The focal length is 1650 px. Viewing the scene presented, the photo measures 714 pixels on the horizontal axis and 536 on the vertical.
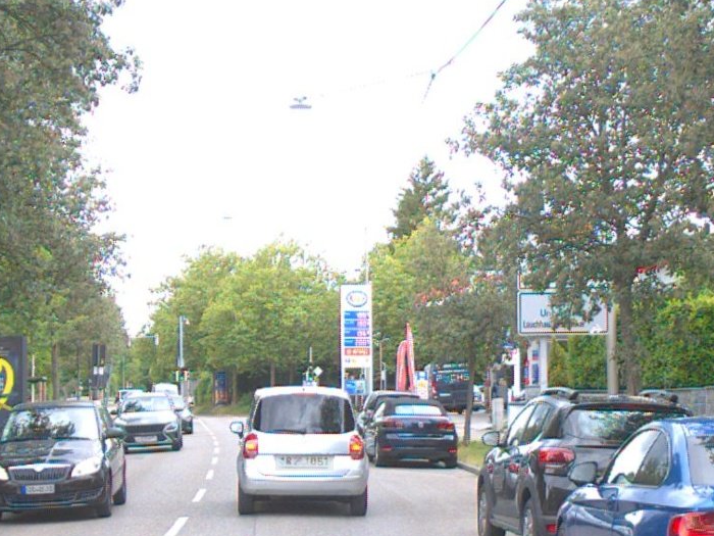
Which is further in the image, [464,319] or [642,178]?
[464,319]

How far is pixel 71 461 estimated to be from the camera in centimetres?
2125

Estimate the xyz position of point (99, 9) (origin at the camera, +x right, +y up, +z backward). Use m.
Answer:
(-3.38, 3.22, -21.86)

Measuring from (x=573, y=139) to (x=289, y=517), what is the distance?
21.6 ft

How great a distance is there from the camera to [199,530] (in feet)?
60.5

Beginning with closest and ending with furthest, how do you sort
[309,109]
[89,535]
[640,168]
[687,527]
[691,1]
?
[687,527] < [691,1] < [89,535] < [640,168] < [309,109]

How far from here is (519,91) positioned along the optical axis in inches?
943

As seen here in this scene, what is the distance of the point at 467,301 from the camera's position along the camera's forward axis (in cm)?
4205

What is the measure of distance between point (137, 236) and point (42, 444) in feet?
82.5

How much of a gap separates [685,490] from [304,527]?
9477 millimetres

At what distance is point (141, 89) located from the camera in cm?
2223

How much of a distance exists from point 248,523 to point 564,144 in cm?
666

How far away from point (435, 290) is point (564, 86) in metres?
17.6

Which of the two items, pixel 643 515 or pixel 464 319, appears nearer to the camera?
pixel 643 515

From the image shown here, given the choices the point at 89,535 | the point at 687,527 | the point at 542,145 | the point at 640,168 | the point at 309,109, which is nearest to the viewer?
the point at 687,527

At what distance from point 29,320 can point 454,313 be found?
43.8ft

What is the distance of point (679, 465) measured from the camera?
9.47 m

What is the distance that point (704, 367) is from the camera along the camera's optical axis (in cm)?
3434

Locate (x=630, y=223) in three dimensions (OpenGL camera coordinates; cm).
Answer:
(372, 57, -2244)

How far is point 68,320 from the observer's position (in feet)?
151

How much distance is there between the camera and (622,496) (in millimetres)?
10251

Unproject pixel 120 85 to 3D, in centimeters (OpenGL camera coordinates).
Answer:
(-323, 237, -2266)

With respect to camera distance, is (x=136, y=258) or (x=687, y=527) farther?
(x=136, y=258)
